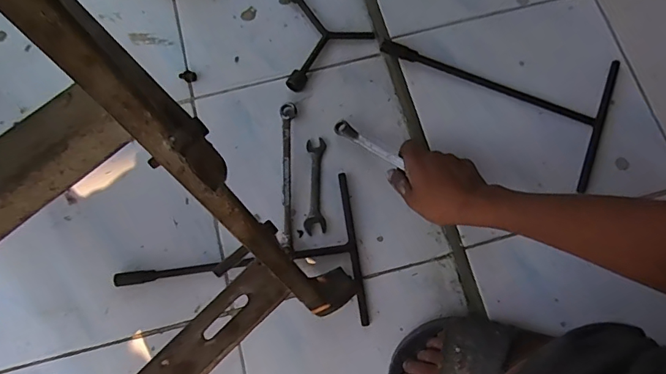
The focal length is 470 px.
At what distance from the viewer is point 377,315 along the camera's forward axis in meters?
0.581

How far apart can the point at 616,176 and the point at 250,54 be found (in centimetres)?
51.8

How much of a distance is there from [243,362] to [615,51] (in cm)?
64.0

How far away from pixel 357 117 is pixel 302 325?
28.8 centimetres

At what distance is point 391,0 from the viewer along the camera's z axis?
26.01 inches

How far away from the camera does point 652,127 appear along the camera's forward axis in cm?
60.3

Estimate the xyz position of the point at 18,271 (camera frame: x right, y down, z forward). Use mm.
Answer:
(-407, 110, 608)

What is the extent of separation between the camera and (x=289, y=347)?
572 mm

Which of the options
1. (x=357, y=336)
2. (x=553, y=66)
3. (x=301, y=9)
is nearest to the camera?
(x=357, y=336)

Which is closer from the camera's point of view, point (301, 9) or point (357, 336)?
point (357, 336)

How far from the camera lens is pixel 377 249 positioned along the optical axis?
0.603 metres

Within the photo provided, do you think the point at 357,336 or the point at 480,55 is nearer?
the point at 357,336

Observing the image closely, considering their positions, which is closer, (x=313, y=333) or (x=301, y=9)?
(x=313, y=333)

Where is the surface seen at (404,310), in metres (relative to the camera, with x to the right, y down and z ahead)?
(0.089, 0.154, 0.583)

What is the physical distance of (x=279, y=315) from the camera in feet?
1.903

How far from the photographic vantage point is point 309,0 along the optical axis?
0.704m

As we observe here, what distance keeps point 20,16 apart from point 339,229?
1.494 feet

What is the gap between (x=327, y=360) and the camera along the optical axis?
0.569 meters

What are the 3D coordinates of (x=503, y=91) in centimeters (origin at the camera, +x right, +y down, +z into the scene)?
(22.4, -12.6, 61.6)

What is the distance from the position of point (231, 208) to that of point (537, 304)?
0.392m

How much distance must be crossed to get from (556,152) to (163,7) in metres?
0.598

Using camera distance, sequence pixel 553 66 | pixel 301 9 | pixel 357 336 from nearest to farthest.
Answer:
1. pixel 357 336
2. pixel 553 66
3. pixel 301 9

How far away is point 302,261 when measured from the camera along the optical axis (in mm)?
596
